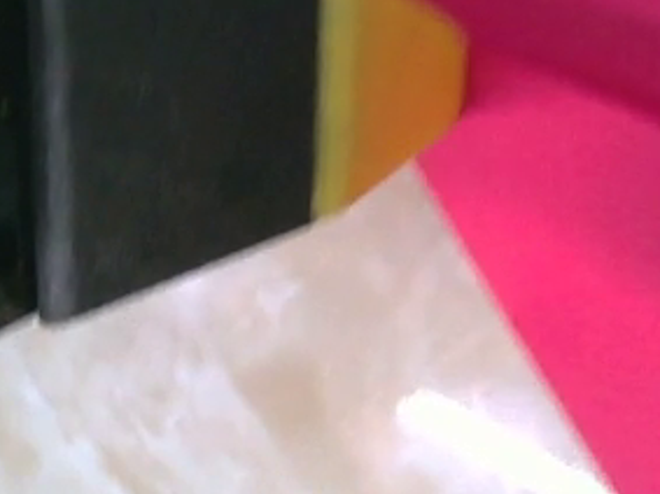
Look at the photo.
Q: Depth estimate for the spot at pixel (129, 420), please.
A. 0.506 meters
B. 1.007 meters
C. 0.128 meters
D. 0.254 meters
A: D
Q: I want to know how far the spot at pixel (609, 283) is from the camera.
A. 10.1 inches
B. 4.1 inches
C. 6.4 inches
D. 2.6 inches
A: C
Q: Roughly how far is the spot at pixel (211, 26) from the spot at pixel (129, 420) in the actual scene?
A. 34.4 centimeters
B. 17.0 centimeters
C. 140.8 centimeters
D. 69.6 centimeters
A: B
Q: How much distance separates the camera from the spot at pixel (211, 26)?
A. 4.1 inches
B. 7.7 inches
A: A
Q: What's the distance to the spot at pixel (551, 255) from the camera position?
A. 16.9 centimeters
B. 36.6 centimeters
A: A
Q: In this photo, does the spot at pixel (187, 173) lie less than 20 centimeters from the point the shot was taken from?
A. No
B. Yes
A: B
